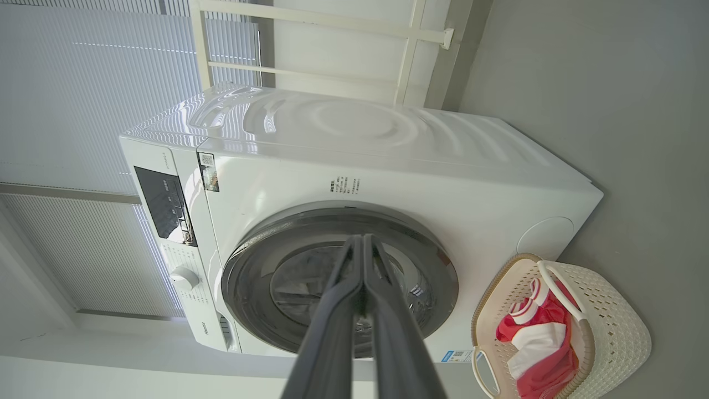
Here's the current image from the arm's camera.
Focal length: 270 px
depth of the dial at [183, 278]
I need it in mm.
571 millimetres
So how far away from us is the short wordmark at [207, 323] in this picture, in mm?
675 millimetres
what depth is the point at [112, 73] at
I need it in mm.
1181 millimetres
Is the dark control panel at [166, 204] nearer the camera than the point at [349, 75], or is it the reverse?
the dark control panel at [166, 204]
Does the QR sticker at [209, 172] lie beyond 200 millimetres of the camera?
yes
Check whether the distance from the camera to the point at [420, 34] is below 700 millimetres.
no
